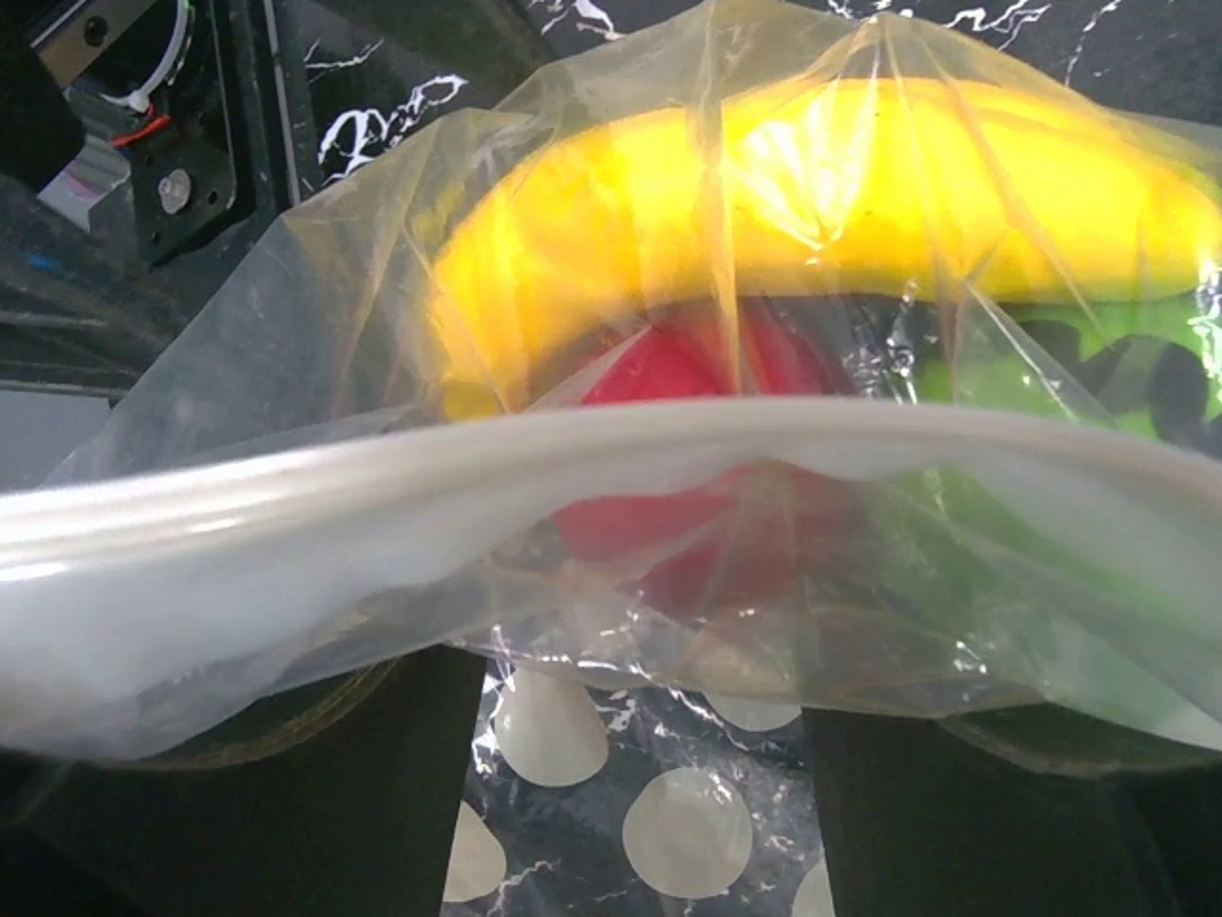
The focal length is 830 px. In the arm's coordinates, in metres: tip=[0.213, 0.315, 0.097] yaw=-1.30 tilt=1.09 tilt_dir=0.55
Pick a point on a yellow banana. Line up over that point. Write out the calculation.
Yellow banana: pixel (863, 186)
Spot straight below the gripper: (782, 578)
Error right in the image ≈ 0.047 m
Error up in the image ≈ 0.056 m
Image right, in the arm's axes = (cos(yaw), sin(yaw)) = (cos(-1.30), sin(-1.30)) = (0.267, -0.964)
Image up, in the arm's axes = (-sin(yaw), cos(yaw)) = (0.964, 0.267)
Move = error right × image right + error up × image up = 0.047 × (0.267, -0.964) + 0.056 × (0.964, 0.267) = (0.067, -0.030) m
New position = tip + move = (0.213, 0.315) + (0.067, -0.030) = (0.280, 0.285) m
Distance to move = √(0.067² + (-0.030)²) = 0.073 m
Lined up already (within 0.02 m)? 0.073 ≥ 0.02, so no
